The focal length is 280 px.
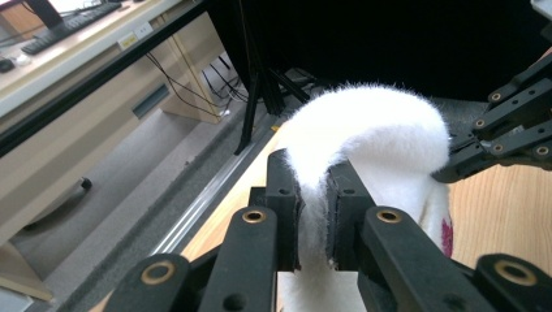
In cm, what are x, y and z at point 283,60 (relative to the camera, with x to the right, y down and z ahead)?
(4.0, -56.9, 167.5)

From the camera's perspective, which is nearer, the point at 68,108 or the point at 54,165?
the point at 68,108

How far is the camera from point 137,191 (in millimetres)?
1516

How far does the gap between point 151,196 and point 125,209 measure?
0.479 feet

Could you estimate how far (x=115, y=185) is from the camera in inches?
63.17

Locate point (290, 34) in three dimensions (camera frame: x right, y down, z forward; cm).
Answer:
(7.7, -64.4, 148.8)

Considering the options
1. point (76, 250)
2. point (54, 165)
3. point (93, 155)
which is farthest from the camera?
point (76, 250)

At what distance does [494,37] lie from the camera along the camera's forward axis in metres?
0.971

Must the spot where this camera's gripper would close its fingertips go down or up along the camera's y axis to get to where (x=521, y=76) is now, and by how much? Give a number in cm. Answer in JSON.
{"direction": "up", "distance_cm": 6.3}

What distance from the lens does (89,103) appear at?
1.160 m

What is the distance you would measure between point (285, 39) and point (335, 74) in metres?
0.331

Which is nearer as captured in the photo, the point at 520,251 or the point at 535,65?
the point at 535,65

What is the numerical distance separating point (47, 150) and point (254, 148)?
0.882 metres

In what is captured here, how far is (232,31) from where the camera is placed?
128.0 centimetres

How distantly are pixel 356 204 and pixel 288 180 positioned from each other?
2.2 cm

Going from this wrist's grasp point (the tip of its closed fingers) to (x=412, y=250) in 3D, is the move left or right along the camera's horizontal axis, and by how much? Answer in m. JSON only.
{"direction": "right", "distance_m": 0.018}

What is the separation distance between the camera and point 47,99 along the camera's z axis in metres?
1.018

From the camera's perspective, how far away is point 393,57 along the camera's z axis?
1.240m

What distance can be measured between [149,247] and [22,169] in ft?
1.841

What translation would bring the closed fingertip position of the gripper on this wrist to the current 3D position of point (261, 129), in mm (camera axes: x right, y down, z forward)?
(-97, -161, 1500)

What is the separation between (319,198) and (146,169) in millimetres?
1712

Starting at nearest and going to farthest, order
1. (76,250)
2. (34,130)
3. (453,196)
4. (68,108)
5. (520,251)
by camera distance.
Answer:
1. (520,251)
2. (453,196)
3. (34,130)
4. (68,108)
5. (76,250)

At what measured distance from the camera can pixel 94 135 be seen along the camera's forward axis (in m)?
1.204

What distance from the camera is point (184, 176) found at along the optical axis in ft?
4.935

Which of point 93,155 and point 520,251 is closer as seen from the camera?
point 520,251

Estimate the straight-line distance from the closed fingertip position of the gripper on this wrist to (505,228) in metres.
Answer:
0.390

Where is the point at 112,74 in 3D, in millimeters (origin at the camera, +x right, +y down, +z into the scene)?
(-513, -256, 879)
